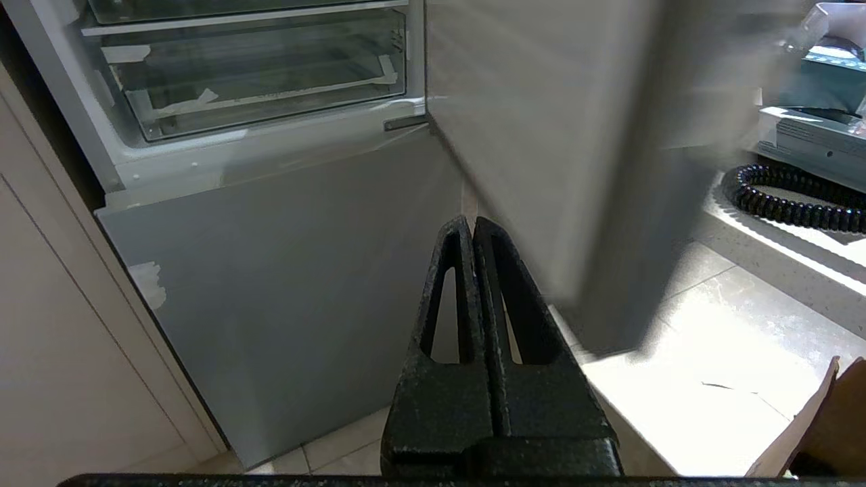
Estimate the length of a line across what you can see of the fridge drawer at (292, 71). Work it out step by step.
True size ~ 41.9 cm
Edge pixels: (119, 89), (405, 60)
Size in pixels = sqrt((405 - 119)**2 + (89 - 60)**2) = 287 px
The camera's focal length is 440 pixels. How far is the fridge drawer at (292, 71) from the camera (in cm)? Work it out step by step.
Distance from the camera = focal length * true size / size in pixels = 440 * 41.9 / 287 = 64.2 cm
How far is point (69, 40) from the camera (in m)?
0.52
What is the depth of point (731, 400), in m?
1.19
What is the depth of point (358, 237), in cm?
79.5
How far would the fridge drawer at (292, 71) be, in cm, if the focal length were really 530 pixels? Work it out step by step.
Distance from the camera = focal length * true size / size in pixels = 530 * 41.9 / 287 = 77.4 cm
